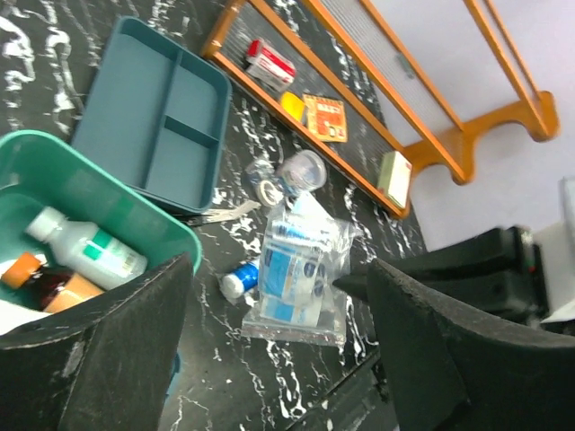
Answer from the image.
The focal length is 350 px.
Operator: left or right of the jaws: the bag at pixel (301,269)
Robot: The bag at pixel (301,269)? right.
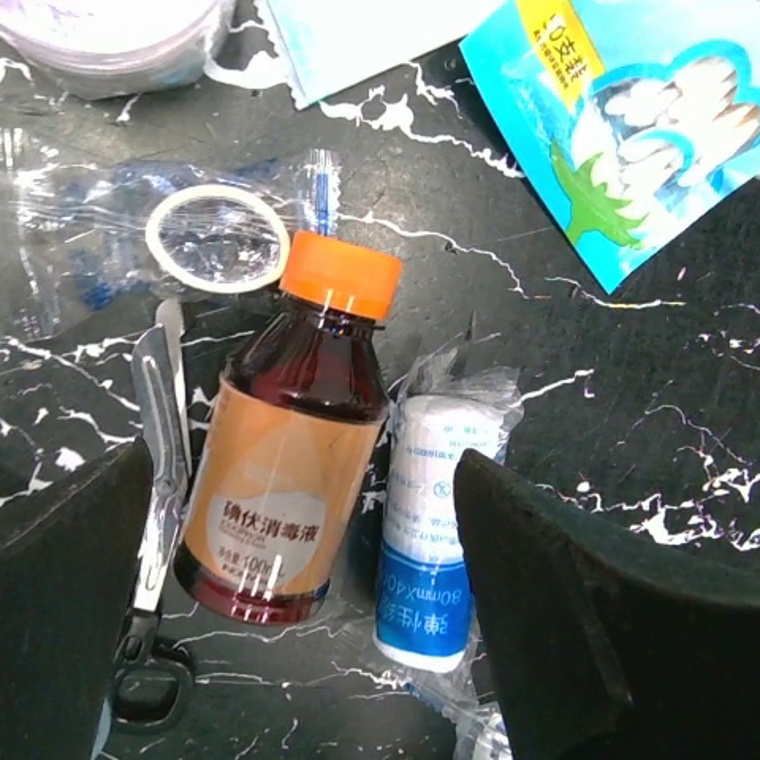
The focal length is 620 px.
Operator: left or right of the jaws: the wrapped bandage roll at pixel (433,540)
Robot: The wrapped bandage roll at pixel (433,540)? right.
